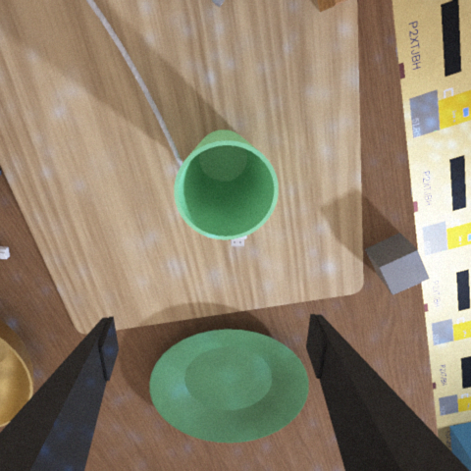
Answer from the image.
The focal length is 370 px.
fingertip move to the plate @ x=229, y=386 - right 2.7 cm, down 29.5 cm, forward 23.5 cm
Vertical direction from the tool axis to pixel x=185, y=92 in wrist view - up
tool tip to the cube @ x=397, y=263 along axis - 19.8 cm
